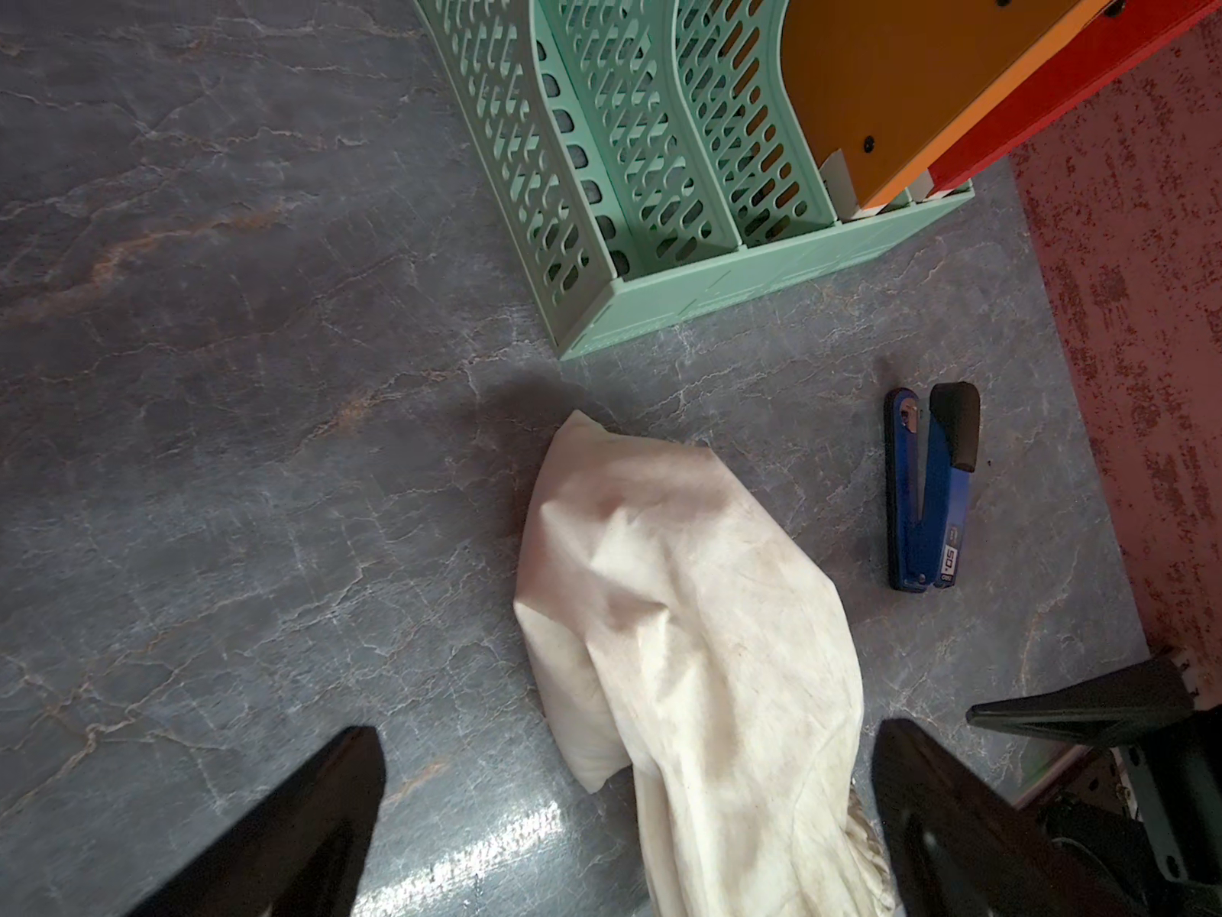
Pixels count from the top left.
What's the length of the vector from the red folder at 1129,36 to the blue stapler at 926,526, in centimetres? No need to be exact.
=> 28 centimetres
